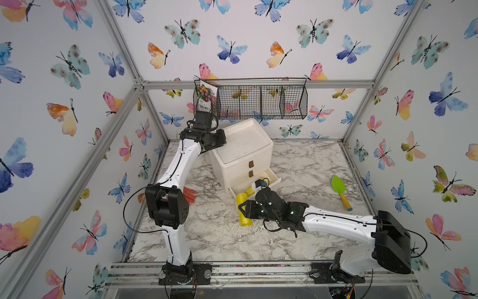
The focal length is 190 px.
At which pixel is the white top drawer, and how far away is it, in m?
(250, 163), 0.854 m
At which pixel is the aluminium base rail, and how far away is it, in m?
(116, 275), 0.761 m
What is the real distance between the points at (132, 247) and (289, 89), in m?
1.053
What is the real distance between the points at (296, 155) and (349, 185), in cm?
33.0
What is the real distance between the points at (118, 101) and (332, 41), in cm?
98.1
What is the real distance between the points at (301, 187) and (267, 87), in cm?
55.6
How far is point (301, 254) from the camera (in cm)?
80.6
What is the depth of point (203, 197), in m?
0.976
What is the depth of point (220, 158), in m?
0.813
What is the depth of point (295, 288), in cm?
73.1
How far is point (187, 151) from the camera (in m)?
0.576
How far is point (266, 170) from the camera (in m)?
0.992
